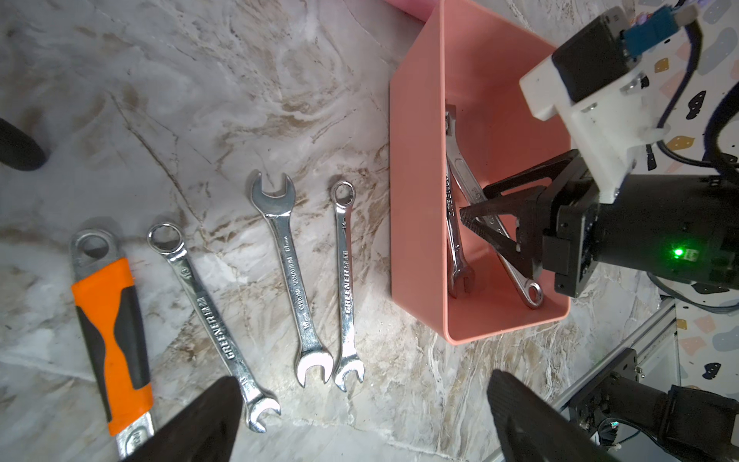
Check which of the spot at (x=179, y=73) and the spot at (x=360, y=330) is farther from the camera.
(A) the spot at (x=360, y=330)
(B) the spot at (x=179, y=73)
A
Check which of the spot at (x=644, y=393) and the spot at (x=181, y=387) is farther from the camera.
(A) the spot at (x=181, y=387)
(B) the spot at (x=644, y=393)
B
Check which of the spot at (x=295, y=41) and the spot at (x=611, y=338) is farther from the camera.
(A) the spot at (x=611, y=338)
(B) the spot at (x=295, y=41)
A
